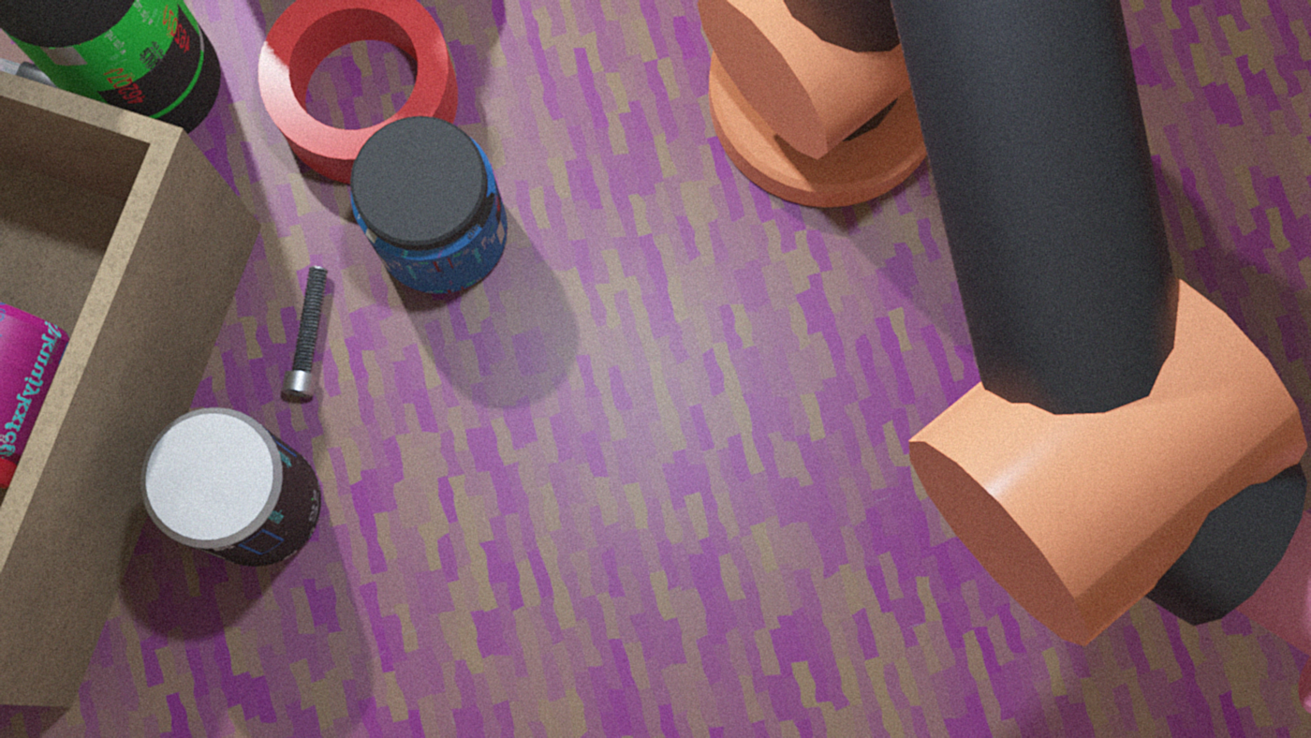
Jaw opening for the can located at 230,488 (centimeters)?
7.1 centimeters
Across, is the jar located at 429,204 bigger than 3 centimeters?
yes
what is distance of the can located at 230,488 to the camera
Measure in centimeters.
88.8 centimeters
